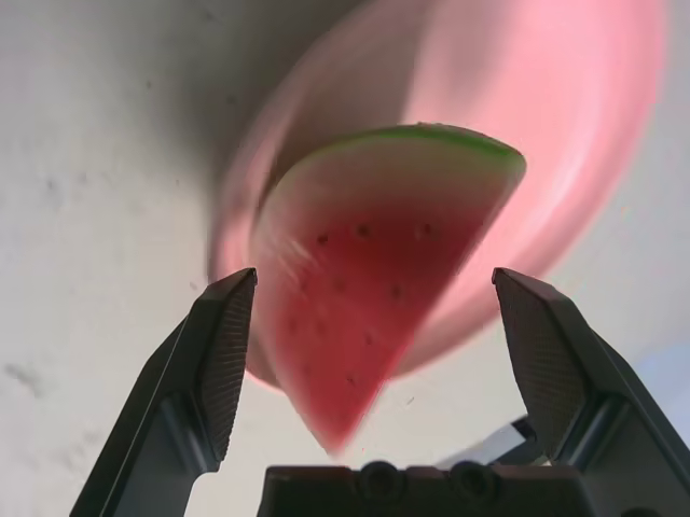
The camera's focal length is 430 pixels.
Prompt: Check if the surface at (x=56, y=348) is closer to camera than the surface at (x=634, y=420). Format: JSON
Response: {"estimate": false}

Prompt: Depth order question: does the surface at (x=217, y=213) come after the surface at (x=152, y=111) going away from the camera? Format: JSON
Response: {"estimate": true}

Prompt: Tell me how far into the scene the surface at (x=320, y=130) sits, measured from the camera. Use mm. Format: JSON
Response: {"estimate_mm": 140}

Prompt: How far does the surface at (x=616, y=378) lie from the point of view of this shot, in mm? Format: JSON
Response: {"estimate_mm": 78}

